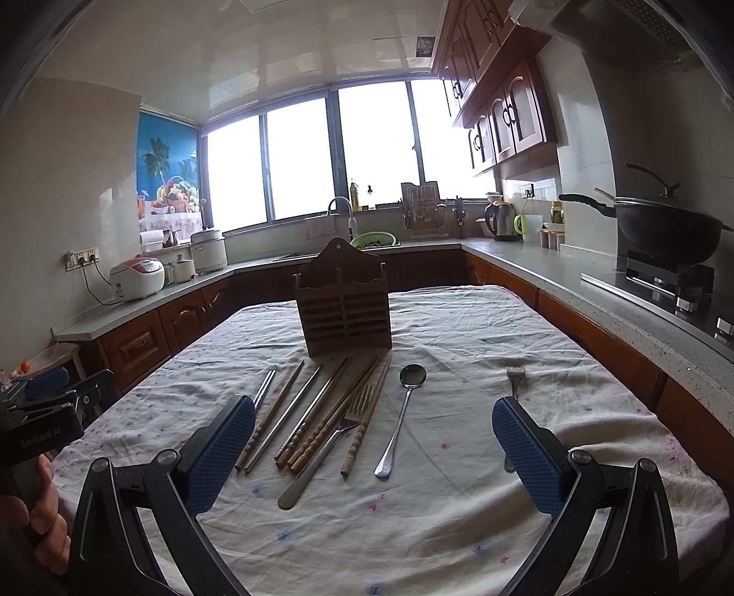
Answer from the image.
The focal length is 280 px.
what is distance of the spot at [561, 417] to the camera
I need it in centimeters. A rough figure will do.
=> 23 cm, roughly.
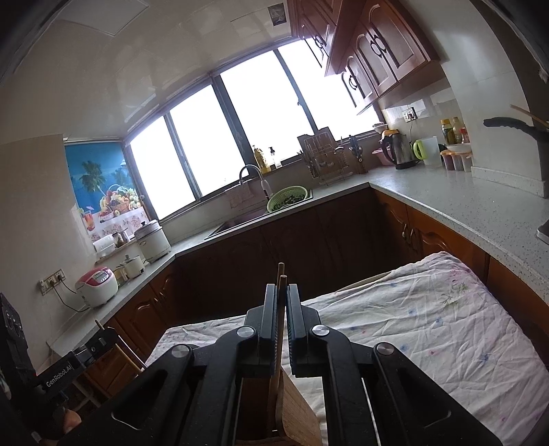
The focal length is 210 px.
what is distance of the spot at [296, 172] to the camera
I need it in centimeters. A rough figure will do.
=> 167 cm, roughly.
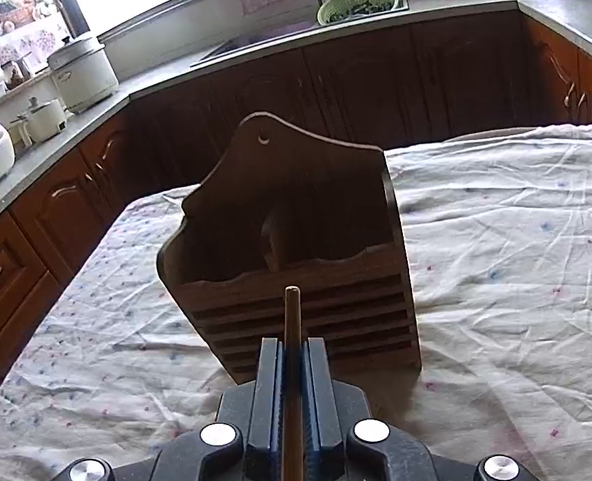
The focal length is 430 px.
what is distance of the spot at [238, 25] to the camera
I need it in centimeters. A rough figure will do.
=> 178 cm, roughly.
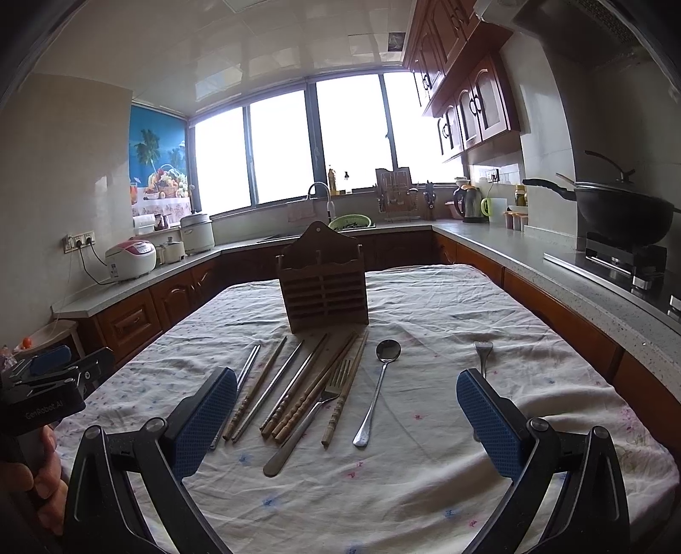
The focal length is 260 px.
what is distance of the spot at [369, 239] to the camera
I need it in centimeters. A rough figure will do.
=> 156 cm, roughly.
